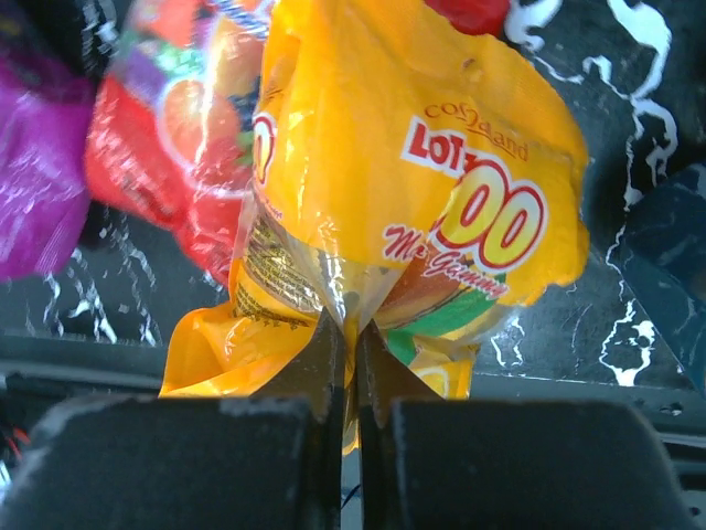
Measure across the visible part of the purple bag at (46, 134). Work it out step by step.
Actual size ≈ 12.7 cm
Edges: (46, 49), (46, 273)
Size in pixels = 273 - 49 = 224 px
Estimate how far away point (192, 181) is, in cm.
19.0
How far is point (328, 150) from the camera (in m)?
0.099
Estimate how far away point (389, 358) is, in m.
0.101
